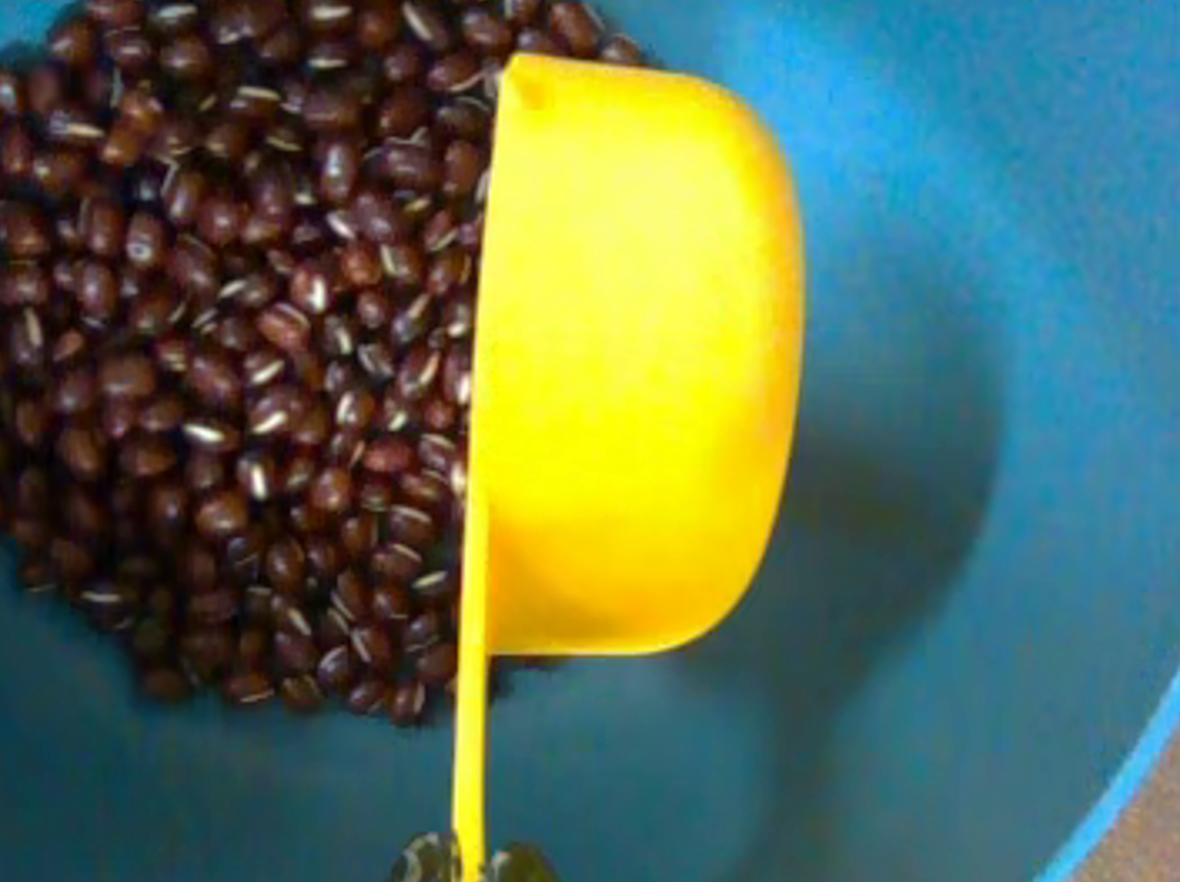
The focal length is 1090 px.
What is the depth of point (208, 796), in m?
0.146
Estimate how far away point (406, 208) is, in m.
0.153
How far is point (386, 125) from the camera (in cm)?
15.1
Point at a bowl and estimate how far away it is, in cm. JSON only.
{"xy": [11, 876], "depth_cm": 12.2}
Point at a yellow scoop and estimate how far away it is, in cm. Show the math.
Location: (643, 232)
Edges: (470, 477), (777, 496)
Span in pixels = √((777 - 470)² + (496 - 477)²) = 308 px
Actual span ≈ 3.1 cm
Depth = focal length × actual span / span in pixels = 1090 × 3.1 / 308 = 11.0 cm
